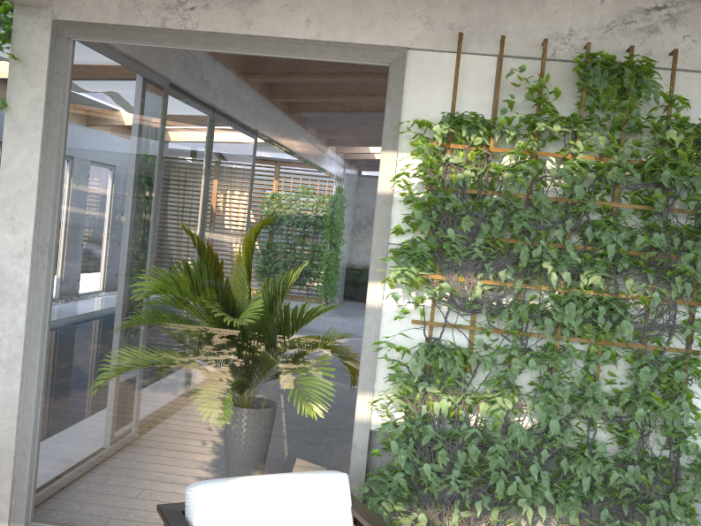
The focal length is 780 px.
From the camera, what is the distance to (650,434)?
3701 mm

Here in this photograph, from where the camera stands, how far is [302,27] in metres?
3.88

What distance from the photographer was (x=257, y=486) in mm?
2979

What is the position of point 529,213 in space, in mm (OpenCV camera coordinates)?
(841, -233, 3671)

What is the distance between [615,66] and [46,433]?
338 cm

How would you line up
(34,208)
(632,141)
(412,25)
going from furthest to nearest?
(34,208) > (412,25) > (632,141)

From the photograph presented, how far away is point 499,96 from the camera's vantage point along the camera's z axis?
12.1 feet

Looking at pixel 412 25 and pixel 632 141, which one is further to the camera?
pixel 412 25

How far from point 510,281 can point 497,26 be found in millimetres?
1241

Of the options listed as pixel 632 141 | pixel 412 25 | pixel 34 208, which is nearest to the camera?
pixel 632 141

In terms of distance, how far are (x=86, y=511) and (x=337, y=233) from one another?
6.43ft

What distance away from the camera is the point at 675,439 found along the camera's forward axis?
365cm

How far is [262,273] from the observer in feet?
13.1

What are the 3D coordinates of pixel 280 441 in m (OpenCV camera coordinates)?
(-0.35, 0.91, 4.02)

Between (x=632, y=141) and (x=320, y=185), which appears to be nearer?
(x=632, y=141)

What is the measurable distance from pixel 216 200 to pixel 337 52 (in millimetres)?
962

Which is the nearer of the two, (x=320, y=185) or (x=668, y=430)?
(x=668, y=430)

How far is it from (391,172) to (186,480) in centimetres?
189

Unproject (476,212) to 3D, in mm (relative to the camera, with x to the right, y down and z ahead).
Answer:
(624, -249, 3848)

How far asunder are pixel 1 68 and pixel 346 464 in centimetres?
805

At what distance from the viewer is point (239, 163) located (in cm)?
399

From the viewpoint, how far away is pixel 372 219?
3928 millimetres

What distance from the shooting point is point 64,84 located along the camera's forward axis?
13.3ft
